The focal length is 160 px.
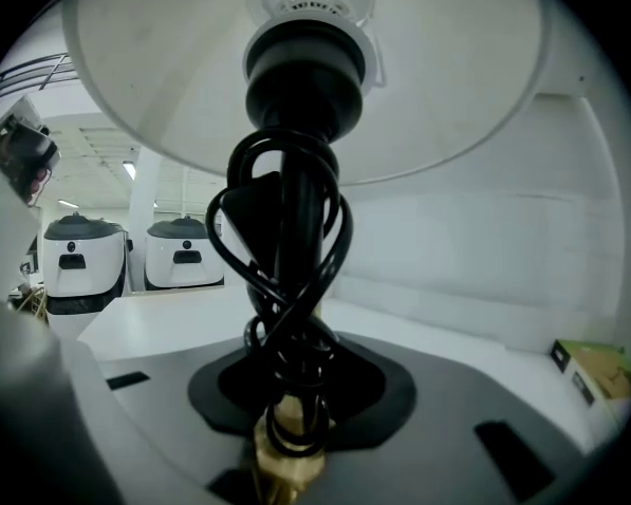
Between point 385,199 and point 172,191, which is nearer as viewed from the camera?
point 385,199

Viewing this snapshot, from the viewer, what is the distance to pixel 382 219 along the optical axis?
37.1cm

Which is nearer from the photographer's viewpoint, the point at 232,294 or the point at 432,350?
the point at 432,350

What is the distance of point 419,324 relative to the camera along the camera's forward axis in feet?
0.898

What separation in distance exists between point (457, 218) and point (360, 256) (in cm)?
24.0

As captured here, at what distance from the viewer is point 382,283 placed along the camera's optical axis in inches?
14.09

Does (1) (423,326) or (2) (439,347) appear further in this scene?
(1) (423,326)

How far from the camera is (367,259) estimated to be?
0.399 metres

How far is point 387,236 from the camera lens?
0.361 meters

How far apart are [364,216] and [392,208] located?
0.078 metres

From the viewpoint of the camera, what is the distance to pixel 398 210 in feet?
1.116

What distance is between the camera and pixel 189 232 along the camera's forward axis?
0.802 meters

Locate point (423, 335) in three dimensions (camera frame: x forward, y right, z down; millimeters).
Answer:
(237, 195, 149)

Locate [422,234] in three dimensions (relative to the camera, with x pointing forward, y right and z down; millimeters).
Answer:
(304, 228, -40)

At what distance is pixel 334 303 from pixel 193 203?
4.546m

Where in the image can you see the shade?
(442, 80)

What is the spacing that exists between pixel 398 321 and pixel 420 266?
0.409 feet

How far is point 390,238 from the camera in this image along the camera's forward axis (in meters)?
0.356
